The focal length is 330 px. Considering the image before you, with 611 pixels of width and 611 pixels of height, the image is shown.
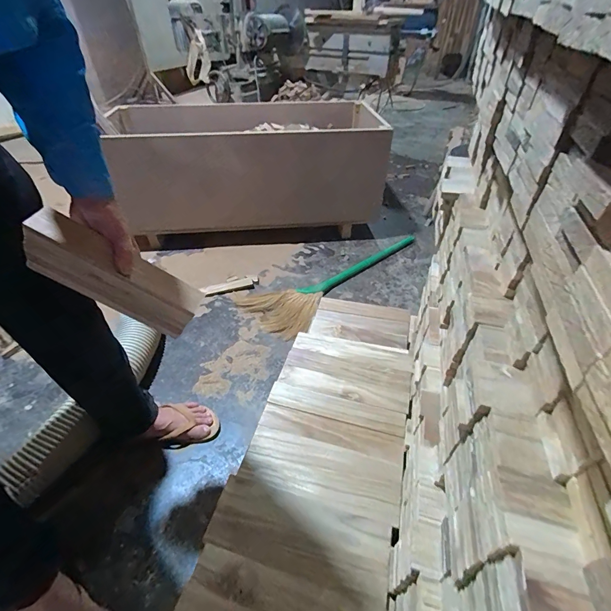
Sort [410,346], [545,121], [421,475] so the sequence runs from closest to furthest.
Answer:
1. [545,121]
2. [421,475]
3. [410,346]

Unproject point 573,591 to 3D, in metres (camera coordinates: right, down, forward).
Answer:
(0.136, 0.145, 0.168)

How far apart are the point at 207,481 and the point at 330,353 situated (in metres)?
0.481

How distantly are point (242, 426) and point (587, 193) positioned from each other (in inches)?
37.22

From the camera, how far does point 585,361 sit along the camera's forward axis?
0.428 feet

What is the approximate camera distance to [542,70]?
246 mm

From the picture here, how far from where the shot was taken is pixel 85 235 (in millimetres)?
480

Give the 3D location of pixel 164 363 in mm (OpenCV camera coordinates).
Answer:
(-478, 198, 1126)

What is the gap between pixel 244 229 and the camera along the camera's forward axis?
180.2 centimetres

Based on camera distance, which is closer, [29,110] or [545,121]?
[545,121]

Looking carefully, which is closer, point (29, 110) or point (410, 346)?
point (29, 110)

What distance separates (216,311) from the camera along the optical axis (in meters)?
1.332

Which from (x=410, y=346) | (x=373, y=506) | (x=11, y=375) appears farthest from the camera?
(x=11, y=375)

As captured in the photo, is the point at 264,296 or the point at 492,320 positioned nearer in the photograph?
the point at 492,320

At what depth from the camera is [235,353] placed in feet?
3.823

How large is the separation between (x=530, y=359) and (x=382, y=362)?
0.421 meters

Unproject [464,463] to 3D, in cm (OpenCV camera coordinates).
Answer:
(13.2, 13.1, 27.6)

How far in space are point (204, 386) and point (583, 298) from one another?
1051 millimetres

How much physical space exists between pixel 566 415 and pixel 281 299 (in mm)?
1156

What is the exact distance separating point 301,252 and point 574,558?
5.069 feet

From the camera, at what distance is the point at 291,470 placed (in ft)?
1.710

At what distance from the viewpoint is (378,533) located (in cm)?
45.6

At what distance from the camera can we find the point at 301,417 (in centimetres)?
58.8
